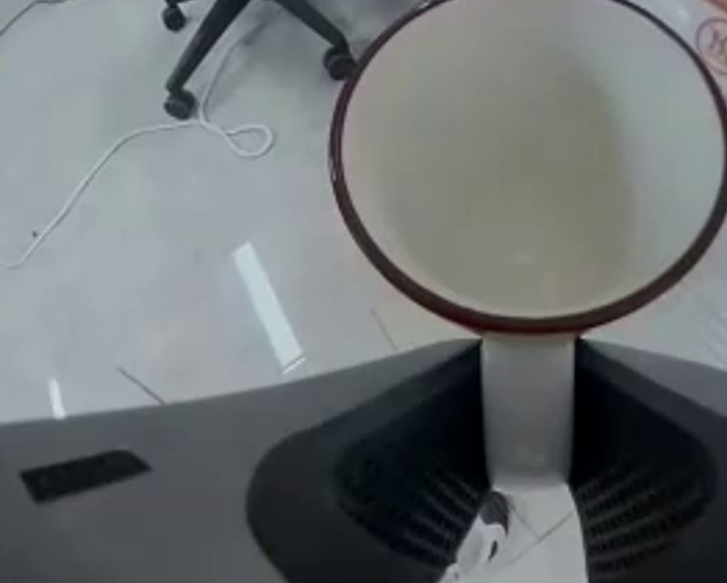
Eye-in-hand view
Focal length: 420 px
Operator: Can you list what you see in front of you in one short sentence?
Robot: I see a mug held by its handle in my gripper, a chair base with casters, a white cable and a shiny pale floor.
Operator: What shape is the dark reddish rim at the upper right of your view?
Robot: Round, like a circle
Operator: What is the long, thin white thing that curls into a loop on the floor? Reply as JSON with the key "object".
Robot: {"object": "cable"}
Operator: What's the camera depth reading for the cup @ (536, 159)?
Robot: 9.0 cm
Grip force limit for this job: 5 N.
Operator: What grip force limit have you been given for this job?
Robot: 5 N
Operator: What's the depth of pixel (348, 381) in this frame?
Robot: 9.7 cm
